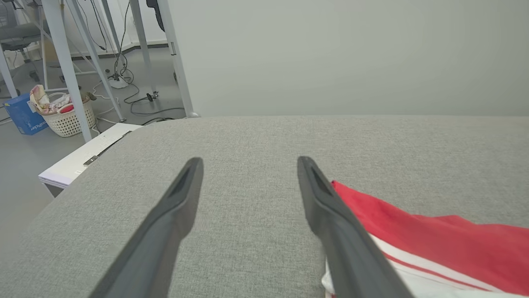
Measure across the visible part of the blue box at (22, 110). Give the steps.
True span ≈ 22.1 cm
Endpoints: (15, 97), (36, 133)
Apparent span = √((36 - 15)² + (133 - 97)²) = 42 px
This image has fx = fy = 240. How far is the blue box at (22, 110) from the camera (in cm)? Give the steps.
Depth = focal length · true span / apparent span = 240 · 22.1 / 42 = 126.3 cm
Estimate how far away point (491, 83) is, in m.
0.516
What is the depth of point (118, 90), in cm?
182.2
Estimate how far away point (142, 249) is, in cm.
6.3
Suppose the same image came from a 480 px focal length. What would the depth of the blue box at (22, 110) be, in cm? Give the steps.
Depth = focal length · true span / apparent span = 480 · 22.1 / 42 = 252.6 cm
